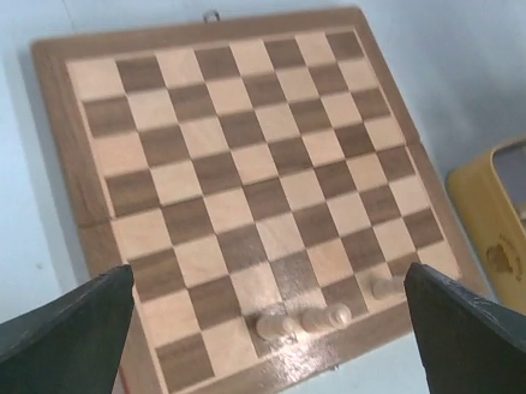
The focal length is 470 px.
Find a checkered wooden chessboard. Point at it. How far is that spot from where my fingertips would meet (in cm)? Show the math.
Where the fingertips would meet: at (268, 263), depth ≈ 14.9 cm
Checkered wooden chessboard: at (244, 161), depth ≈ 35.2 cm
Forward = object depth - fingertip depth = 35.2 - 14.9 = 20.3 cm
Right of the fingertips ≈ -2.1 cm
Down from the fingertips ≈ -5.2 cm
Straight-line distance = √(forward² + right² + down²) = √(20.3² + (-2.1)² + (-5.2)²) = 21.1 cm
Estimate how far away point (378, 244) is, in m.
0.368
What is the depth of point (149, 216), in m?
0.317
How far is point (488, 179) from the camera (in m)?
0.392
